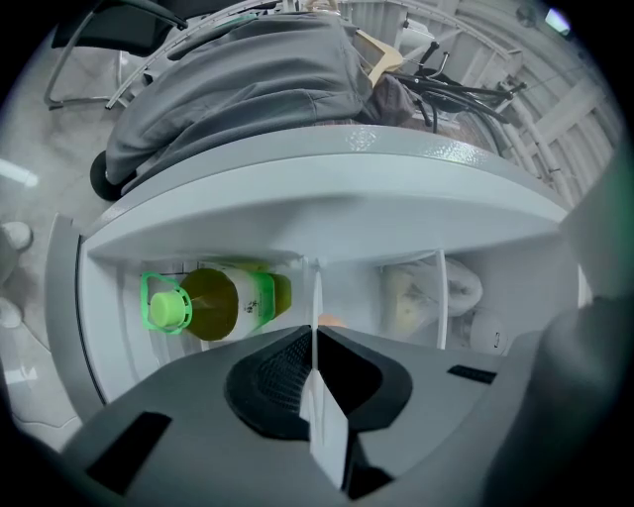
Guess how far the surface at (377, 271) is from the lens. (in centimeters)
46.4 cm
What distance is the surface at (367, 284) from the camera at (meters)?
0.465 m
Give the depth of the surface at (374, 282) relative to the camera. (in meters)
0.463 m
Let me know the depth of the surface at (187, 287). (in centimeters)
12.1 cm
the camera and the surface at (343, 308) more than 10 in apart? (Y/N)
Y
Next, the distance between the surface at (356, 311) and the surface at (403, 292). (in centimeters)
16.9 cm
